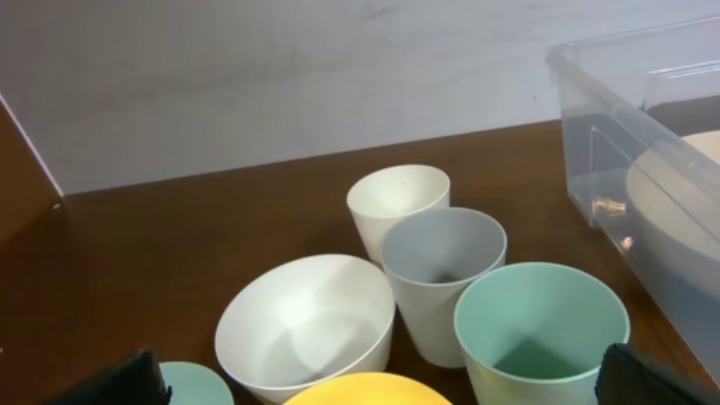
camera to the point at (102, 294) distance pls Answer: That's 460 millimeters.
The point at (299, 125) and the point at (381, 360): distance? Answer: They're about 405 millimeters apart.
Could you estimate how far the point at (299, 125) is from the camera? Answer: I'd say 628 millimeters.
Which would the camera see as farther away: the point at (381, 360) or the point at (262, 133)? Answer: My answer is the point at (262, 133).
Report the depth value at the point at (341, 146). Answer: Somewhere near 637 millimeters.
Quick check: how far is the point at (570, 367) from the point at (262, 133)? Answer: Around 505 millimeters, point to point.
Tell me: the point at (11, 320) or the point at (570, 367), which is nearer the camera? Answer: Going with the point at (570, 367).
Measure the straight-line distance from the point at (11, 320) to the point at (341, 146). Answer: Approximately 408 millimeters.
